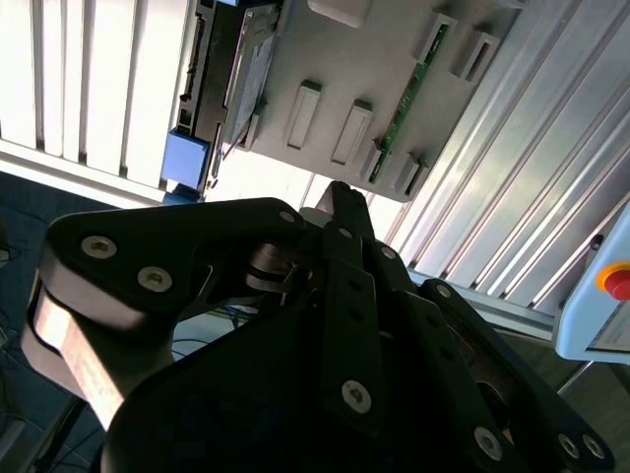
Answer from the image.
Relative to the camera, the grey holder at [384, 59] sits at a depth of 31.3cm.
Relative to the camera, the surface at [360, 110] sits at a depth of 32.9cm.
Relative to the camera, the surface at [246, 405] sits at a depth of 6.4cm.
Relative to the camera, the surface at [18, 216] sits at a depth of 141.7cm.
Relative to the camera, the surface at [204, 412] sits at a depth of 6.0cm.
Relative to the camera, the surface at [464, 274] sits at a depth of 43.8cm.
